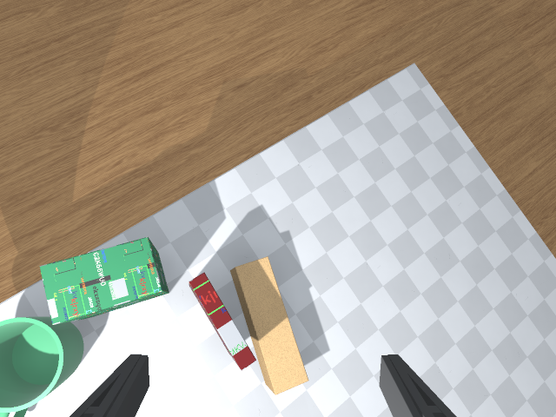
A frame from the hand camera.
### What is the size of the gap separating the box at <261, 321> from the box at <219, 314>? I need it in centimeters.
1.7

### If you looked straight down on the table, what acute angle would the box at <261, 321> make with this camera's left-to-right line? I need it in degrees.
71

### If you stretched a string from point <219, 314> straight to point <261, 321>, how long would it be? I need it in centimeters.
9.2

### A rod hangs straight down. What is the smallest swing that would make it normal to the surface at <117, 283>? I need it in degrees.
0

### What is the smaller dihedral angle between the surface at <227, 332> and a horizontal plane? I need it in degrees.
1

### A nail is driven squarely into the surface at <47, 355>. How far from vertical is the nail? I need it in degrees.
0

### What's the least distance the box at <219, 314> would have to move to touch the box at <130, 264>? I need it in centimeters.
2.6

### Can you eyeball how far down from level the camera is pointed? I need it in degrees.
72

